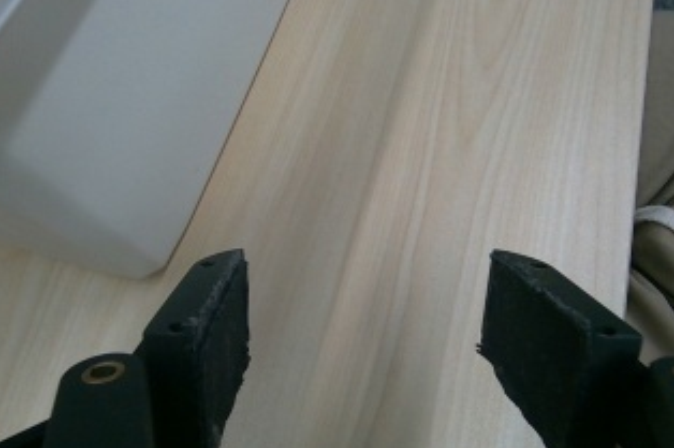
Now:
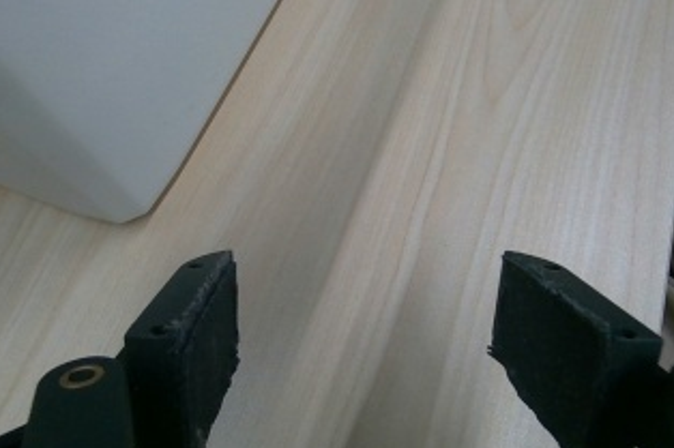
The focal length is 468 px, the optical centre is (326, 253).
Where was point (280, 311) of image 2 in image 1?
[290, 351]
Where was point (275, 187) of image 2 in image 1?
[277, 235]
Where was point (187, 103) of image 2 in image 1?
[192, 167]
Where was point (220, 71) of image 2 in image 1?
[218, 131]
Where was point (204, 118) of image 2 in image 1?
[207, 175]
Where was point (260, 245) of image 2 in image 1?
[268, 290]
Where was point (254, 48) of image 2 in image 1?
[246, 100]
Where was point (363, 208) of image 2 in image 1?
[358, 251]
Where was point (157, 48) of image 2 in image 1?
[165, 130]
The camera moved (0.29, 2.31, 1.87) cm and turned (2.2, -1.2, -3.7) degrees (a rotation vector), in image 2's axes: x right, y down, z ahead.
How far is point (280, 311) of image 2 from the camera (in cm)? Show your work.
Same point in image 1: (290, 351)
Lens distortion: small
Corrected for the turn = (290, 351) rotated by (-2.2, 1.2, 3.7) degrees = (293, 368)
Shift in y = 368 - 311 = 57 px
Pixels from centre = 368 - 253 = 115 px
Depth = (focal length · move down - pixels from centre · move ahead) / shift = (468 · 2.31 - 115 · 1.87) / 57 = (1081.08 - 215.05) / 57 = 866.03 / 57 = 15.2 cm
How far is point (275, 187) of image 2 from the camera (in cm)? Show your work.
Same point in image 1: (277, 235)
Lens distortion: small
Corrected for the turn = (277, 235) rotated by (-2.2, 1.2, 3.7) degrees = (288, 250)
Shift in y = 250 - 187 = 63 px
Pixels from centre = 250 - 253 = -3 px
Depth = (focal length · move down - pixels from centre · move ahead) / shift = (468 · 2.31 - (-3) · 1.87) / 63 = (1081.08 - (-5.61)) / 63 = 1086.69 / 63 = 17.2 cm
